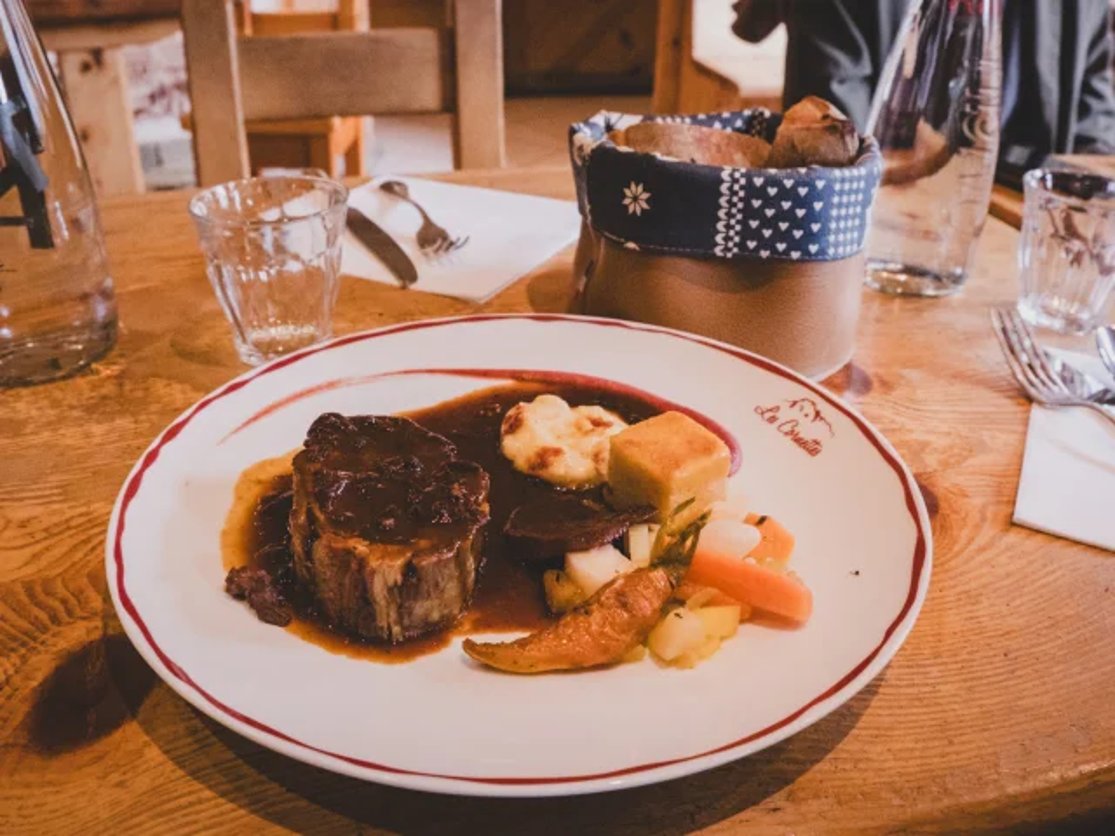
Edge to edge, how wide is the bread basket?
14 cm
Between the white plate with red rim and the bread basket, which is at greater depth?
the bread basket
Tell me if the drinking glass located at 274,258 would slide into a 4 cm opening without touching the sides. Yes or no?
no
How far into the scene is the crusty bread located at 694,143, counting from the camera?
67 cm
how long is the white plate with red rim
30 cm
